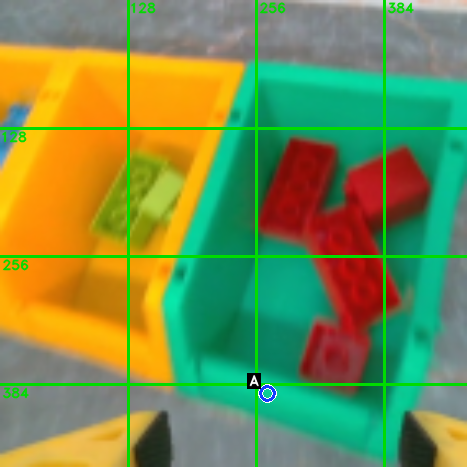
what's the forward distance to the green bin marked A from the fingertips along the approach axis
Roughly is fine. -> 0.10 metres.
